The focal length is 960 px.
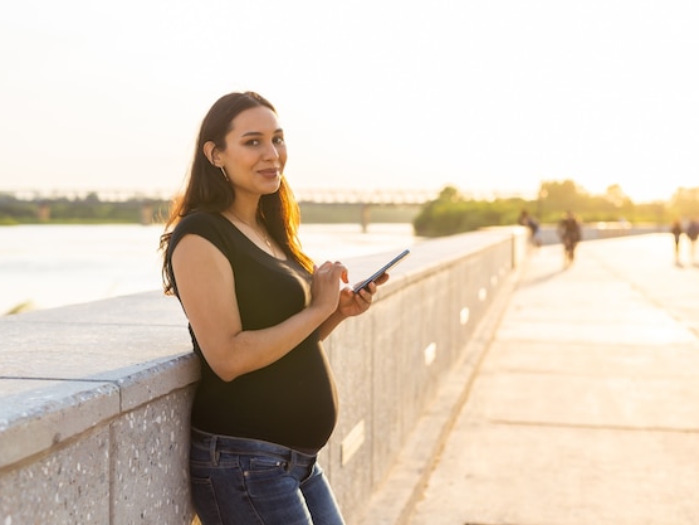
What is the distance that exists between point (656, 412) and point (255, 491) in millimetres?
6264

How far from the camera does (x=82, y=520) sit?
215 centimetres

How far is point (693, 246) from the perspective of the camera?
35305mm

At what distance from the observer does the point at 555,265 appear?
101ft

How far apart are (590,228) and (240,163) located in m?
56.9

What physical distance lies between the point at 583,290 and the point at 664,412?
42.2 ft

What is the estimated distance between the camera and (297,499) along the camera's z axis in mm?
2667

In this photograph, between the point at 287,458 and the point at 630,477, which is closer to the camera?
the point at 287,458

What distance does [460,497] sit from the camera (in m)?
5.80

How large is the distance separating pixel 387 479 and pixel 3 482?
431 cm

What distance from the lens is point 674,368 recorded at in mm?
10423

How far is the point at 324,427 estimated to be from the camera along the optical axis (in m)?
2.81

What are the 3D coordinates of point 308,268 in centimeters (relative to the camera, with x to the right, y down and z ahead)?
(-14, 2, 326)

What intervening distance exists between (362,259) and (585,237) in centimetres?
5092

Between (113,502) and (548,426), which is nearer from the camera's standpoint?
(113,502)

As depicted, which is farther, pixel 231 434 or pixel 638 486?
pixel 638 486

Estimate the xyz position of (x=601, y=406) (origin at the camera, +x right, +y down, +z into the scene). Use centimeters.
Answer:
(220, 125, 838)

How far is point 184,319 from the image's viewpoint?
3.77 metres

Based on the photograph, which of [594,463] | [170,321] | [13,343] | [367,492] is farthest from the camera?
[594,463]

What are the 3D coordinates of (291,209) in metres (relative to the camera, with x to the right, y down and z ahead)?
(-0.20, -0.18, 3.31)

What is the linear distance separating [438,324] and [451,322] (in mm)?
1288

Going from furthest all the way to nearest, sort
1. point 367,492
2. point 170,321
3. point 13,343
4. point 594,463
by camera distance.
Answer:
point 594,463 > point 367,492 > point 170,321 > point 13,343

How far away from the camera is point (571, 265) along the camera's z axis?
30143mm
